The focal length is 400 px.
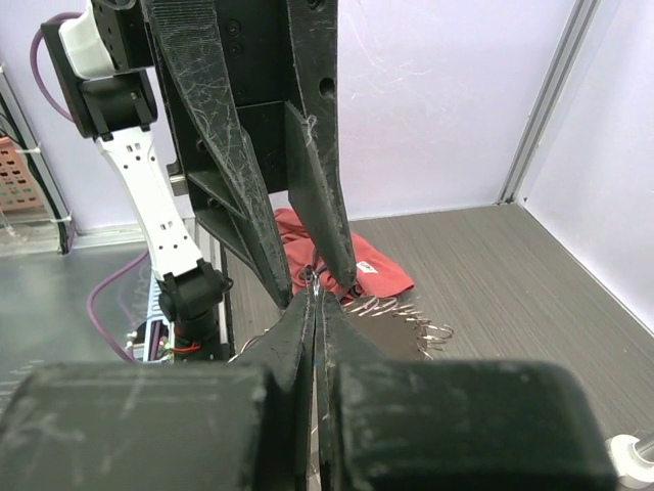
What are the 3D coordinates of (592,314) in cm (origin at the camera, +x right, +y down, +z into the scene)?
(48.8, 11.6, 71.5)

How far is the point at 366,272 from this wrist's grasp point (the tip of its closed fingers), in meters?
0.549

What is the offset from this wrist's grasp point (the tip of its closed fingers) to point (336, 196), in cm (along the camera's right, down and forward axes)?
(0.8, -3.9, 1.4)

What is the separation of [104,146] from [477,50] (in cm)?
68.5

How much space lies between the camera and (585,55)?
30.39 inches

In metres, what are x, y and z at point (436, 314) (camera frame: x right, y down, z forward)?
(0.202, 0.113, 0.702)

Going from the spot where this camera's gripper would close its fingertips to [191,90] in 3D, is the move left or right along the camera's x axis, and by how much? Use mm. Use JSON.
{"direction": "left", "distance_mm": 45}

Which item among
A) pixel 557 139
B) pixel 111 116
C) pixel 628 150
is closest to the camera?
pixel 111 116

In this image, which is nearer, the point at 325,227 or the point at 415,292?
the point at 325,227

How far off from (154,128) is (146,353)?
15.20 inches

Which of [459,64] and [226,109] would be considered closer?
[226,109]

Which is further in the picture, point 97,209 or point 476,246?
point 476,246

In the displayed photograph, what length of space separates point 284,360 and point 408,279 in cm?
65.2

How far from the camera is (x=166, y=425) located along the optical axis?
0.032 m

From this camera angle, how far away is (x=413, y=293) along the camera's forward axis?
0.739 meters

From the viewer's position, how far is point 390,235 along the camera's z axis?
0.862 meters

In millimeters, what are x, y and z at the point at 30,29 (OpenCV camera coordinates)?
(-429, -325, 585)

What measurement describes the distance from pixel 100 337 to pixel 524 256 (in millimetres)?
808

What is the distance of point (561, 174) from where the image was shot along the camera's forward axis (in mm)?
864

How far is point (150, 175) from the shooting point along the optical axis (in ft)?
1.657

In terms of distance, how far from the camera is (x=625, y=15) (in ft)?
2.271

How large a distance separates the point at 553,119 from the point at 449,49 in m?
0.299

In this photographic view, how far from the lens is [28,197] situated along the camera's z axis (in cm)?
79.5

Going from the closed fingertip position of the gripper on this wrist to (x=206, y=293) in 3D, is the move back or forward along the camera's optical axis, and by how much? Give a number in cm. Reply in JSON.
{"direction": "forward", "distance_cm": 40.2}

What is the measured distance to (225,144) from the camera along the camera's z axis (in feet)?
0.493

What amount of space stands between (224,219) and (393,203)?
0.811 meters

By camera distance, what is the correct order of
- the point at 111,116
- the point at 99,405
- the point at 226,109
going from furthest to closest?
1. the point at 111,116
2. the point at 226,109
3. the point at 99,405
